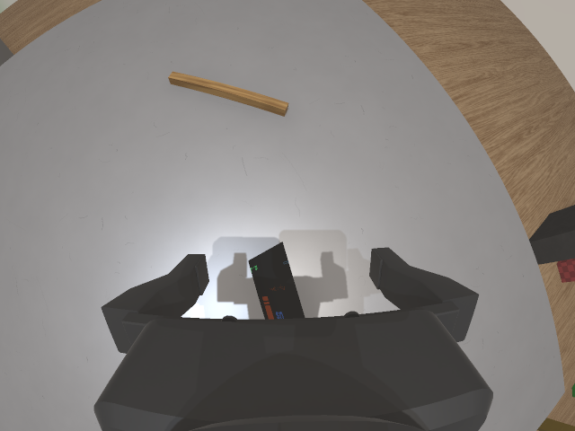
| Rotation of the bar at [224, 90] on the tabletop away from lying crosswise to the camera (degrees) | 20° |
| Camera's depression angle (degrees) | 75° |
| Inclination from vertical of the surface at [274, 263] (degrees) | 21° |
